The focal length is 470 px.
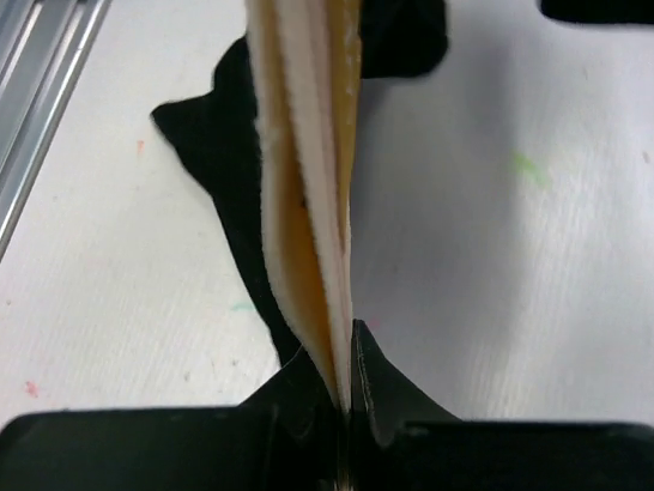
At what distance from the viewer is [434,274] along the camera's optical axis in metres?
0.20

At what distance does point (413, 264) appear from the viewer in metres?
0.20

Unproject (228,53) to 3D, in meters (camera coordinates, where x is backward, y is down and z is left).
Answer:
(-0.247, -0.100, 0.051)

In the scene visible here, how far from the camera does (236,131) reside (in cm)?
23.5

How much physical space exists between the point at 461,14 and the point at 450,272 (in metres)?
0.12

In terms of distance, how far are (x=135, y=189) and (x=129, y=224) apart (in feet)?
0.06

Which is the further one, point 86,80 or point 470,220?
point 86,80

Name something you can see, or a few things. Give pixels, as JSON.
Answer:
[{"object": "waistband", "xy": [307, 132]}]

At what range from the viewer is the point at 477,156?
0.677ft

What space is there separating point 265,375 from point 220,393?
0.02 m

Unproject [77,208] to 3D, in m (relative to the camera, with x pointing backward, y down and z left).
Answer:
(-0.250, -0.019, 0.130)

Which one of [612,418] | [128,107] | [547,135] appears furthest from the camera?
[128,107]

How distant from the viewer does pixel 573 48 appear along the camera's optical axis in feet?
0.68

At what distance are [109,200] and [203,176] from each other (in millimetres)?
53

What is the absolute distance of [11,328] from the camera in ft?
0.80

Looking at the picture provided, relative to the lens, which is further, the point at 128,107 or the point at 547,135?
the point at 128,107

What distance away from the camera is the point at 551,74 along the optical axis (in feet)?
0.68

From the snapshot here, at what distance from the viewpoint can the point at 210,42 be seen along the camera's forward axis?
25.3 centimetres
